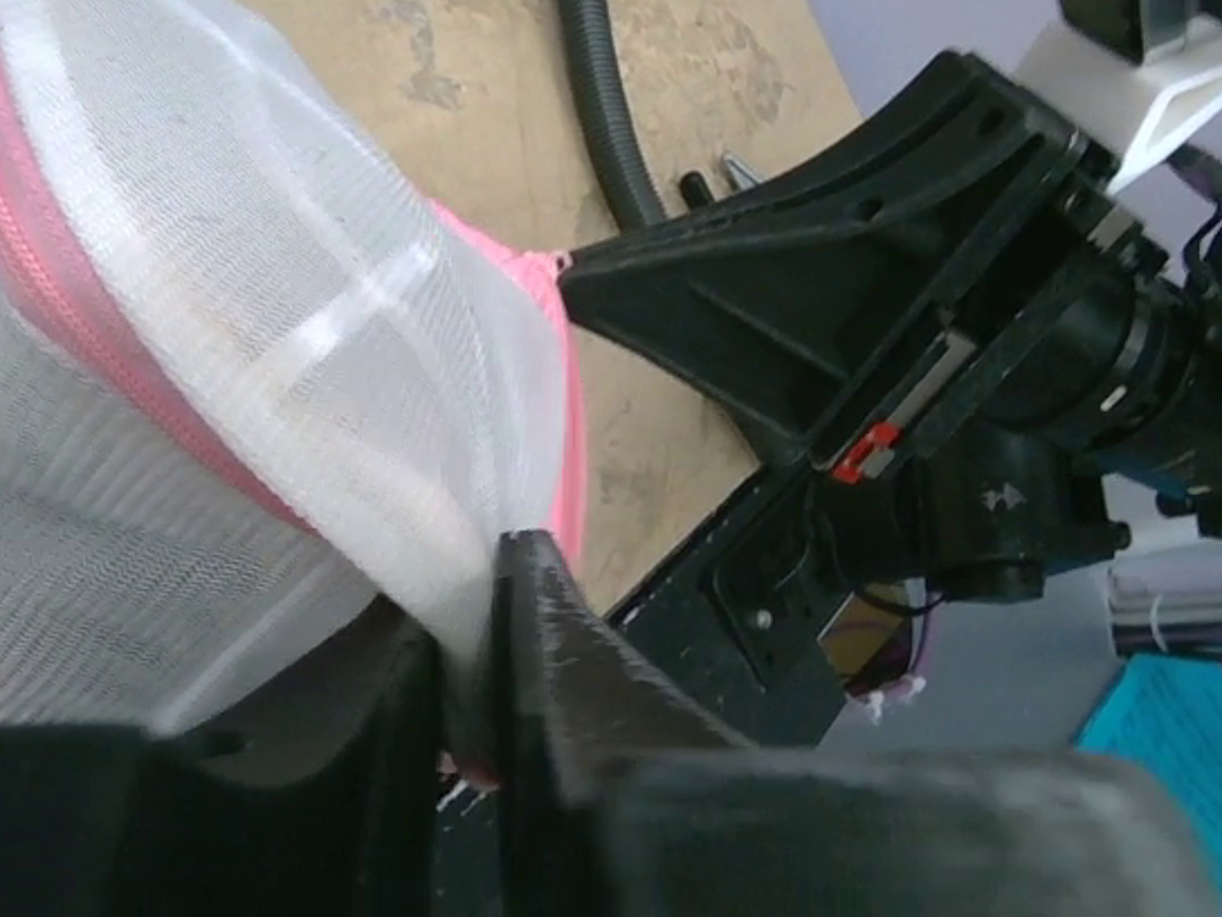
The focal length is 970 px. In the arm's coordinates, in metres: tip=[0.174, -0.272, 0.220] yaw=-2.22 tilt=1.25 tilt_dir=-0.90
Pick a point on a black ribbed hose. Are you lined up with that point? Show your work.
Black ribbed hose: at (594, 75)
Spot straight below the gripper: (117, 634)
Error right in the image ≈ 0.183 m
Error up in the image ≈ 0.280 m
Image right, in the arm's axes = (cos(yaw), sin(yaw)) = (cos(-2.22), sin(-2.22)) = (-0.605, -0.797)
Image up, in the arm's axes = (-sin(yaw), cos(yaw)) = (0.797, -0.605)
Move = error right × image right + error up × image up = 0.183 × (-0.605, -0.797) + 0.280 × (0.797, -0.605) = (0.112, -0.315) m
New position = tip + move = (0.174, -0.272) + (0.112, -0.315) = (0.286, -0.587) m
Length of the move = √(0.112² + (-0.315)²) = 0.334 m
Lined up (within 0.02 m)? 0.334 ≥ 0.02, so no
